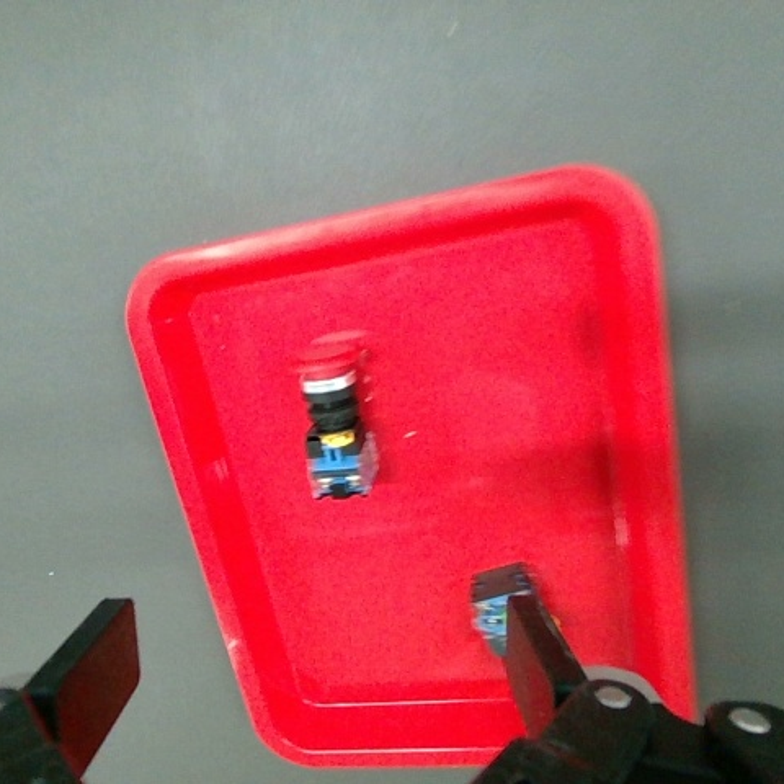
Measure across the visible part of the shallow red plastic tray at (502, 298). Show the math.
Real size ≈ 26.6 cm
Edges: (193, 537), (671, 432)
Size in pixels = √((671 − 193)² + (537 − 432)²) = 489 px
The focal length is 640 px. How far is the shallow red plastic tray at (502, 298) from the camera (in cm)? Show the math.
Distance from the camera = focal length × real size ÷ size in pixels = 640 × 26.6 ÷ 489 = 34.8 cm
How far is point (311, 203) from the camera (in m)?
0.327
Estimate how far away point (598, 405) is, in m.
0.331
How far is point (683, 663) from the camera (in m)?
0.343
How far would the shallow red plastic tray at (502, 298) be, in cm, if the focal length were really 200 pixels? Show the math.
Distance from the camera = focal length × real size ÷ size in pixels = 200 × 26.6 ÷ 489 = 10.9 cm
